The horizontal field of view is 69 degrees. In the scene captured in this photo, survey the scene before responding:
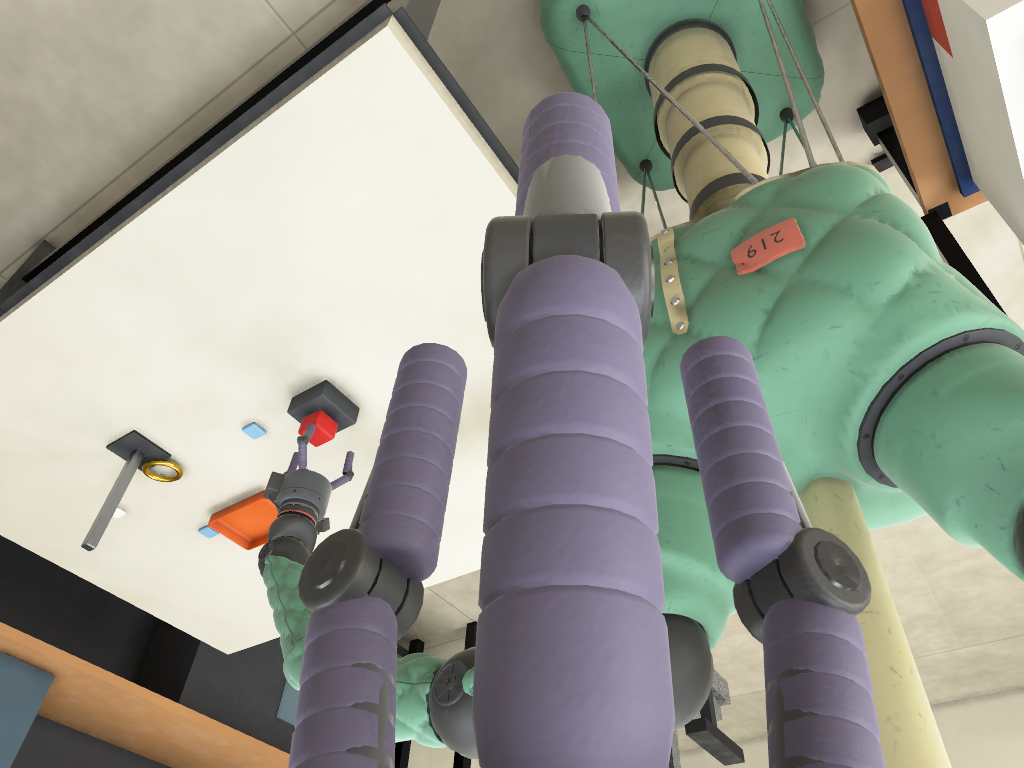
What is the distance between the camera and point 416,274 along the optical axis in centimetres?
116.3

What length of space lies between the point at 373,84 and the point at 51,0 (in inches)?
44.69

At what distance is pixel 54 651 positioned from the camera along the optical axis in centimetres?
187.9

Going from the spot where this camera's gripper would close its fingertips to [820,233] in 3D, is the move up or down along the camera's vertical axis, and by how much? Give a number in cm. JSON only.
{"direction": "up", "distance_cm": 12.9}

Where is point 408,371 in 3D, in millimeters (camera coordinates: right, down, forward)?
(-20, -2, 144)

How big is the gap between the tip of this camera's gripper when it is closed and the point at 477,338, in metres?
1.121

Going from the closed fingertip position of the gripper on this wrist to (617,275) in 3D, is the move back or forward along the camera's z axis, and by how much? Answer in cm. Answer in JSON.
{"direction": "back", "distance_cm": 6.3}

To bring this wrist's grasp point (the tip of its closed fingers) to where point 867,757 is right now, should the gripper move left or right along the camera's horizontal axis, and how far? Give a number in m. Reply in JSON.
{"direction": "right", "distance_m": 0.033}

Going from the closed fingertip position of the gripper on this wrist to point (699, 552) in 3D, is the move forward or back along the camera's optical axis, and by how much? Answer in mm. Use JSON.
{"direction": "forward", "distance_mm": 522}

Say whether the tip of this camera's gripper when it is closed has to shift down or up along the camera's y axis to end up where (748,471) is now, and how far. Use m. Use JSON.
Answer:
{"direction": "down", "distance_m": 0.023}

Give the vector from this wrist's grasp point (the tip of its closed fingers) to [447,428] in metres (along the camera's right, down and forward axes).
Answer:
(-0.022, 0.017, 0.004)

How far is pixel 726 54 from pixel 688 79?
13.4 cm

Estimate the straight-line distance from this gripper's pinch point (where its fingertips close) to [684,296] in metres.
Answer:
0.623

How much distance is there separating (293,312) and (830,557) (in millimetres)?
1198

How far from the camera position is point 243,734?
223.0cm

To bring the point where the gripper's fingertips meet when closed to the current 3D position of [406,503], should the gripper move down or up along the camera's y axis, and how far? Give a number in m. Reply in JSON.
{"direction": "down", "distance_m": 0.028}

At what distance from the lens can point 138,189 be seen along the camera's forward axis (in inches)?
68.64

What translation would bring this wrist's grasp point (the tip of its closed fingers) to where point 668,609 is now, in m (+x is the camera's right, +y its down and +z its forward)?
(0.124, 0.202, 0.509)

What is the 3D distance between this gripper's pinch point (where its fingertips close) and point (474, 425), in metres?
1.273

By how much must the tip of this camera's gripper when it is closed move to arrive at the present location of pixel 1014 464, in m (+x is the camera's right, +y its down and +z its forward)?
(0.360, 0.068, 0.419)
